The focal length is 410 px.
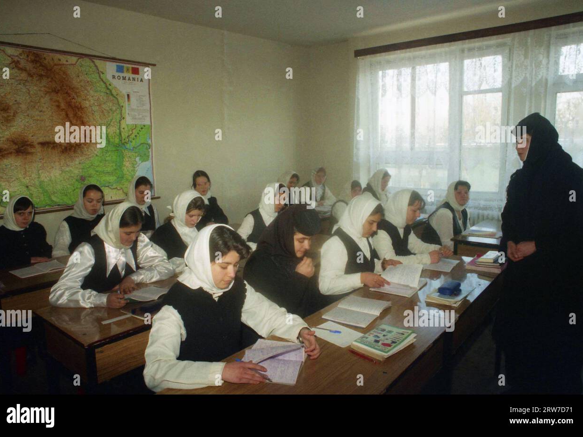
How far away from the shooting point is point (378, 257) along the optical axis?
306 cm

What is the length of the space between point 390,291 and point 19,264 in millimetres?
2933

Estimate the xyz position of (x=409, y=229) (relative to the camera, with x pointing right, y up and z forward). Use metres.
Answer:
(1.00, -0.09, 3.42)

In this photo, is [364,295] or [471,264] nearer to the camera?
[364,295]

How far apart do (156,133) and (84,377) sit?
3422mm

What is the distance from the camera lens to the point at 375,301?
2.16m

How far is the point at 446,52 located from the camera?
529 cm

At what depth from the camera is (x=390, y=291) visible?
7.64 ft

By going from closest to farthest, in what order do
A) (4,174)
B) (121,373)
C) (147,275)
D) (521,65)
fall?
(121,373)
(147,275)
(4,174)
(521,65)

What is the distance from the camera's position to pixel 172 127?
16.1ft

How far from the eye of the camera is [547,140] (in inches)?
90.7

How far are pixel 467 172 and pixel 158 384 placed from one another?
491cm

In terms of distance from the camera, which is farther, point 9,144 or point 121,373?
point 9,144

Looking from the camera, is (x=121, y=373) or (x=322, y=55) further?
(x=322, y=55)

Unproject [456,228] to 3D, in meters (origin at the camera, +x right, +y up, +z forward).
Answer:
(1.67, -0.10, 4.10)

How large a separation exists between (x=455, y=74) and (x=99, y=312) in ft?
16.3

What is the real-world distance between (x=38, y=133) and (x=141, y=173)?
112cm

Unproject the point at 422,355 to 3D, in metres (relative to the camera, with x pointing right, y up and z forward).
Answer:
(0.54, -0.57, 1.68)

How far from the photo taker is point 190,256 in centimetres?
160

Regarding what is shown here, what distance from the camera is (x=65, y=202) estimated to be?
4.01m

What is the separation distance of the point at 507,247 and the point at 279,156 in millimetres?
4461

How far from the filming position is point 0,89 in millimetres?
3492

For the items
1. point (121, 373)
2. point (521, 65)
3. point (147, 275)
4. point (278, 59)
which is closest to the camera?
point (121, 373)
